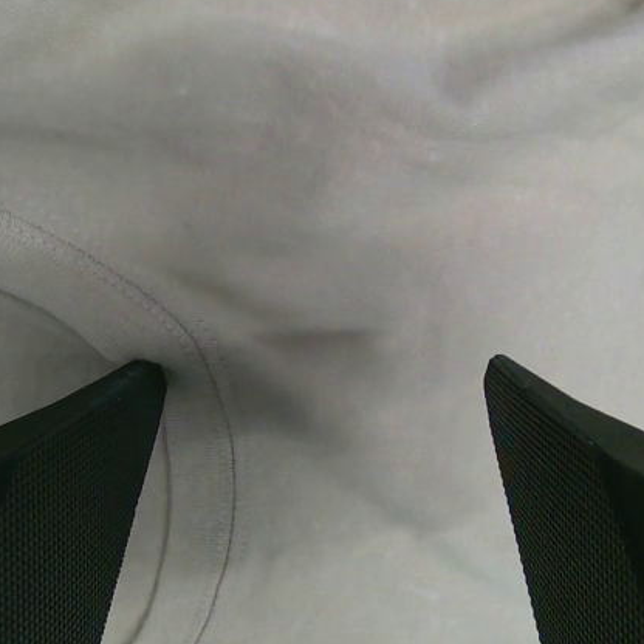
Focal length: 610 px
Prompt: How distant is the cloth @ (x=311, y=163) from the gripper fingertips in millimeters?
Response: 52

